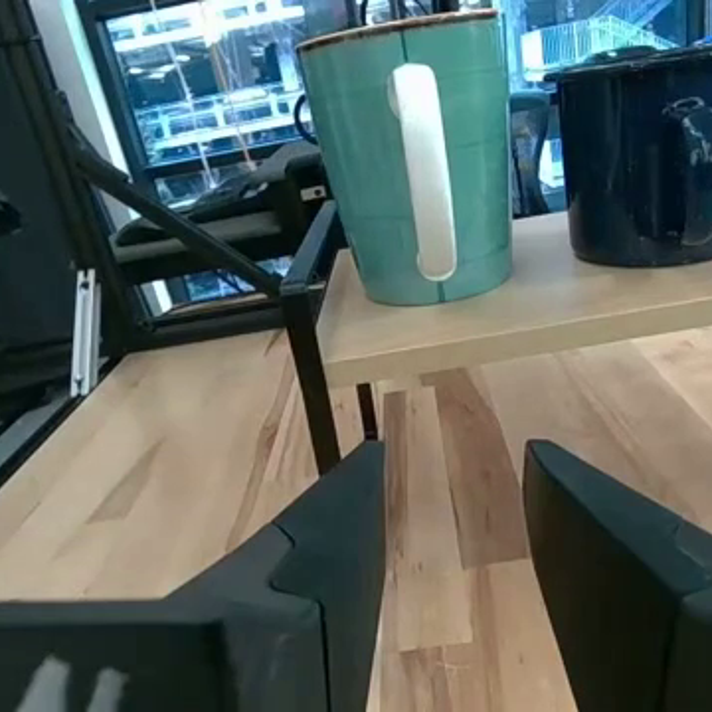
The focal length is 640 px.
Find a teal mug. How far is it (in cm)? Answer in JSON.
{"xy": [404, 78], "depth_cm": 23.8}
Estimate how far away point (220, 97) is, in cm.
363.6
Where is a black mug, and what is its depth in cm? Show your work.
Pixel: (659, 107)
Opposite edges: (662, 52), (683, 263)
Apparent size = √((683 − 662)² + (263 − 52)²) = 212 px
Physical size ≈ 8.8 cm
Distance from the camera = focal length × physical size ÷ apparent size = 640 × 8.8 ÷ 212 = 26.6 cm
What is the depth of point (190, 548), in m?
0.401
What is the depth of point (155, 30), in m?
3.512
